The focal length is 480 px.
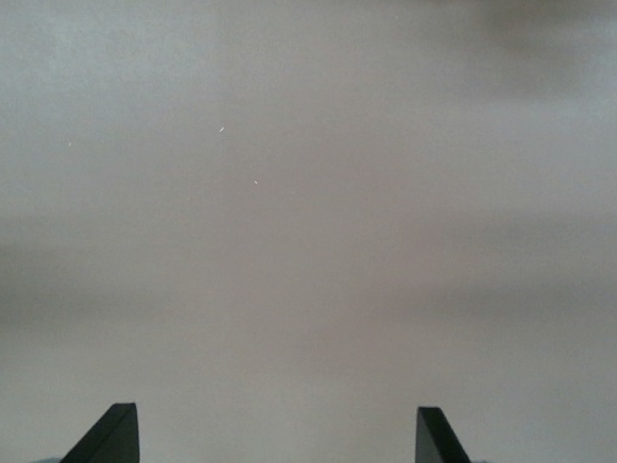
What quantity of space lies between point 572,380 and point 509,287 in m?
0.158

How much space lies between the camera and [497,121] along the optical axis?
20.34 inches

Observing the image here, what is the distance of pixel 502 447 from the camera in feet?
2.026

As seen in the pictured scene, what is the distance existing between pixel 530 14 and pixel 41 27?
512 mm

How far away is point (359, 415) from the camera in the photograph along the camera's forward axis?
0.610 meters

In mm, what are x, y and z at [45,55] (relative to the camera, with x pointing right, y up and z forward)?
(-281, 188, 512)

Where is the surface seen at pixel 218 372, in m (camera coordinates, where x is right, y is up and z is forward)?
(-0.115, -0.181, 0.600)

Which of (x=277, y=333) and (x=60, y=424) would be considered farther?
(x=60, y=424)

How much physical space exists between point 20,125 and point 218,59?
236 mm

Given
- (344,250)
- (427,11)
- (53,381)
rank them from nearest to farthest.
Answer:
(427,11) → (344,250) → (53,381)

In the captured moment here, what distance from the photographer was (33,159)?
540 mm

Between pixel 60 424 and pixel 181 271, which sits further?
pixel 60 424

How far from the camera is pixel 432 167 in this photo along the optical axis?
530 millimetres

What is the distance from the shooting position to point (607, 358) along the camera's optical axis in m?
0.582

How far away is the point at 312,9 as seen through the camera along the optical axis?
1.621 feet

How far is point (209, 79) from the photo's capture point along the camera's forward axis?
20.23 inches

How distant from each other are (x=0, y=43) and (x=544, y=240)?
640mm

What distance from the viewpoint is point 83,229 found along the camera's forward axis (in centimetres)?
55.8

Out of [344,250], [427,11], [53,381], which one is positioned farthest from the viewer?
[53,381]

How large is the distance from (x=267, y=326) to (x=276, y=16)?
0.351m

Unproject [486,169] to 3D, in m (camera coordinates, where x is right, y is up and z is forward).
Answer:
(0.200, 0.069, 0.530)

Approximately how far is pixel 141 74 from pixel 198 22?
0.271 feet
